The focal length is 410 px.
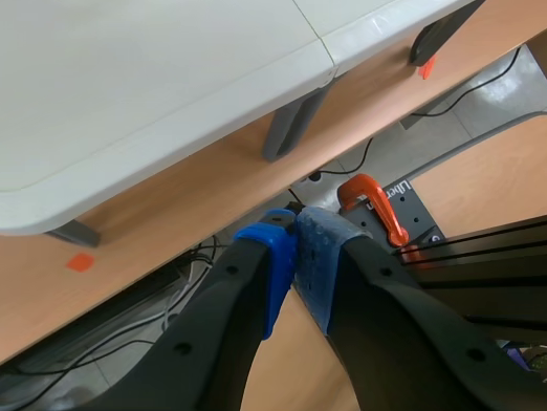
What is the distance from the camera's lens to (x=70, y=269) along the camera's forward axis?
44.9cm

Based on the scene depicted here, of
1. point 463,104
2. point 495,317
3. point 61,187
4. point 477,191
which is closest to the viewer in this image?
point 61,187

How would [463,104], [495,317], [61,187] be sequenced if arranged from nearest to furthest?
[61,187] < [495,317] < [463,104]

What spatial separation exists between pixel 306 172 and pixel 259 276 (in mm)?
431

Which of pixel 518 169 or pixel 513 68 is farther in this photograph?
pixel 513 68

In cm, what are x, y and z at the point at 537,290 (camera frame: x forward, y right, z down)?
(23.4, 14.8, 4.8)

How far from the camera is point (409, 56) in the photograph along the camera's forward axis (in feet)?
1.896

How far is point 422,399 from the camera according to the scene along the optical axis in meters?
0.071

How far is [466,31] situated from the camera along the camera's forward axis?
1.979 feet

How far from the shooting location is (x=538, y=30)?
0.628 meters

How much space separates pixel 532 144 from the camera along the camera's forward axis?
0.569 meters

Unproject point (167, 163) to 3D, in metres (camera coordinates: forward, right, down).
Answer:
(0.280, -0.073, -0.029)

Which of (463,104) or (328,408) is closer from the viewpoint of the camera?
(328,408)

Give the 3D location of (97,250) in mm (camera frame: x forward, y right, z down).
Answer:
(458, -199, 51)

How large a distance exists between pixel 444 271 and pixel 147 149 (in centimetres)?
22.8

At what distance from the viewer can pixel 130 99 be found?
26.7 centimetres

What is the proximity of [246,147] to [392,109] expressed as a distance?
205mm

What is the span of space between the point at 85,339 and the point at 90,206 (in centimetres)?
45.4

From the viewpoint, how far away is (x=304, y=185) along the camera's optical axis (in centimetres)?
122.8

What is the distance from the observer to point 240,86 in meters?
0.282

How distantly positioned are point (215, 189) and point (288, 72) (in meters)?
0.231

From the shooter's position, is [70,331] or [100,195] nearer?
[100,195]

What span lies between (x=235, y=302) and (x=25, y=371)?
0.630 meters
